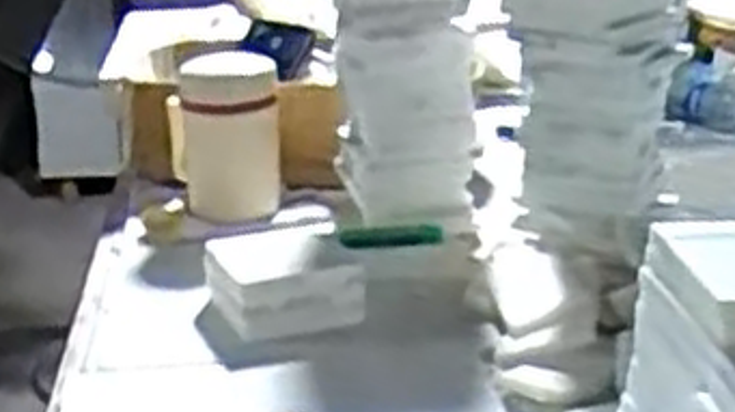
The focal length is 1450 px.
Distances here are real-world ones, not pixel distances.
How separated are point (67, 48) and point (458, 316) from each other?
5.359ft

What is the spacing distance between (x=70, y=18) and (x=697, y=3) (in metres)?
1.193

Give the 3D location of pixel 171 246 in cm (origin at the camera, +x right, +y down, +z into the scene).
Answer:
(-17.3, 3.6, 127.0)

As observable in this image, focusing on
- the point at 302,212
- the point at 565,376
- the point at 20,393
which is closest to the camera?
the point at 565,376

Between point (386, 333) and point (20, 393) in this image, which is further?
point (20, 393)

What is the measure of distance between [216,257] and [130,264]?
148 mm

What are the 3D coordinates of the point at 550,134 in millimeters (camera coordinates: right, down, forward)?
(148, -58, 1183)

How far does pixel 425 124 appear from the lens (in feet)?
4.213

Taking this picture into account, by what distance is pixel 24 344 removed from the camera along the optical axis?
2838 millimetres

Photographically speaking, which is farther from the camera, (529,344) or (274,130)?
(274,130)

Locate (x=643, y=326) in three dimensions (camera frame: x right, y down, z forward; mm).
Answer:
(135, 59, 723)

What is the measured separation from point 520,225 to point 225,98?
0.287 meters

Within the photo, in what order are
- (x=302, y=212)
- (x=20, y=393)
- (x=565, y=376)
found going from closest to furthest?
1. (x=565, y=376)
2. (x=302, y=212)
3. (x=20, y=393)

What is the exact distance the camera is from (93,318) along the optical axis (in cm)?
120.4

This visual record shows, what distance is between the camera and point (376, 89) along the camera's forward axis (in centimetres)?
122.4

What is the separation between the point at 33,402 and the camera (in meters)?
2.594

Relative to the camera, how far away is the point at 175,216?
4.280 ft

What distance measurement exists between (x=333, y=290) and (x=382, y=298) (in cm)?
9.1

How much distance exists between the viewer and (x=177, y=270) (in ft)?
4.045

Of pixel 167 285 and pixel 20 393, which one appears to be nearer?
pixel 167 285

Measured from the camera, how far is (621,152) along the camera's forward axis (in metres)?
1.189

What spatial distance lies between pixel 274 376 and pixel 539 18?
361 mm

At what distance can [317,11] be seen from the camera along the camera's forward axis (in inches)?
73.49
